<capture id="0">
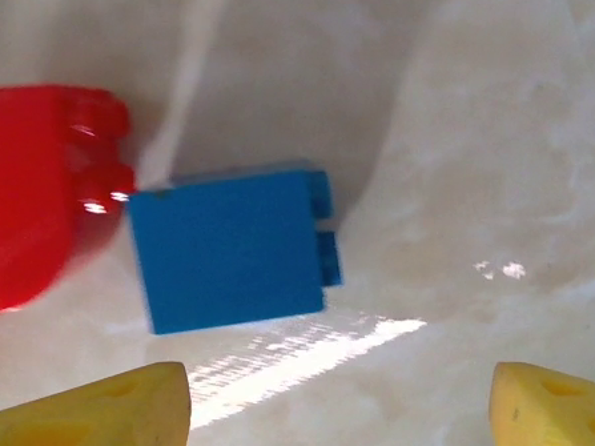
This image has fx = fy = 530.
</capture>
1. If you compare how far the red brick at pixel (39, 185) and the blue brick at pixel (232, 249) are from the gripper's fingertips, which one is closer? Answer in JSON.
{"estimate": "blue brick"}
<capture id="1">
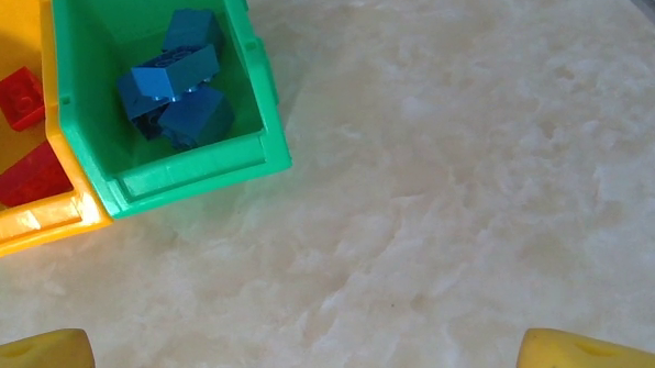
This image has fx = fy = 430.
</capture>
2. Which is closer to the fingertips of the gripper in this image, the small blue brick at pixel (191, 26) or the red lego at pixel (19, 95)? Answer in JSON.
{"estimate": "small blue brick"}
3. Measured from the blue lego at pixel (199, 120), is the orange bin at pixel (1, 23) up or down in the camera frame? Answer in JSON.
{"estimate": "up"}
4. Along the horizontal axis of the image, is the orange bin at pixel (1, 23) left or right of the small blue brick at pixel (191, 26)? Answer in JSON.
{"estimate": "left"}
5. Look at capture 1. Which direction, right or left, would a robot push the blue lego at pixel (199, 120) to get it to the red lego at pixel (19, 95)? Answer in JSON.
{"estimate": "left"}
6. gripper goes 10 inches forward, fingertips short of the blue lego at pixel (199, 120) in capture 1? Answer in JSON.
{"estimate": false}
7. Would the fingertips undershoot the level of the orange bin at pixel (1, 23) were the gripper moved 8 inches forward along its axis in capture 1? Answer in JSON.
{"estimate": true}
